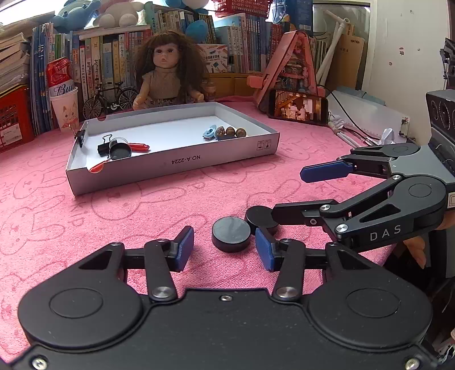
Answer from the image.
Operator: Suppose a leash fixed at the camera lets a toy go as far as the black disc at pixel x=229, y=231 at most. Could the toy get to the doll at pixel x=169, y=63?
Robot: no
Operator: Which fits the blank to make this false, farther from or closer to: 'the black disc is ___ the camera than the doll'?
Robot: farther from
